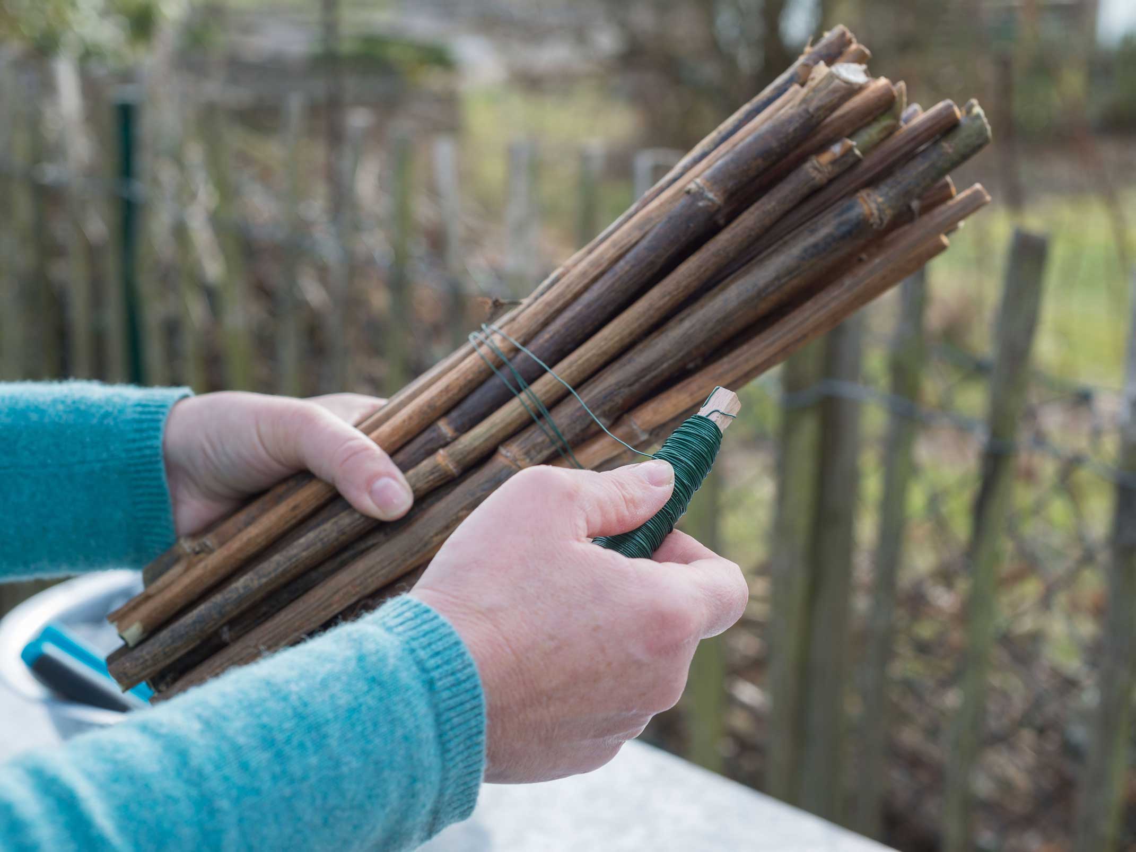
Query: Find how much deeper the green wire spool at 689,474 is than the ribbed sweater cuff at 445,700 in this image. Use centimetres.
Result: ~7.0 cm.
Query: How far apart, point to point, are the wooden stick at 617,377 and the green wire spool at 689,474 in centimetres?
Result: ~6.5 cm.
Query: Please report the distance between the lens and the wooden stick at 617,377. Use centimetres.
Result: ~56.9 cm.
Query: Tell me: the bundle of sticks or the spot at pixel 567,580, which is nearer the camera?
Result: The spot at pixel 567,580.
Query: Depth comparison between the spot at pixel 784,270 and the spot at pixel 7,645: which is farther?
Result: The spot at pixel 7,645.
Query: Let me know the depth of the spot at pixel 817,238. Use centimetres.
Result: ~54.8 cm.
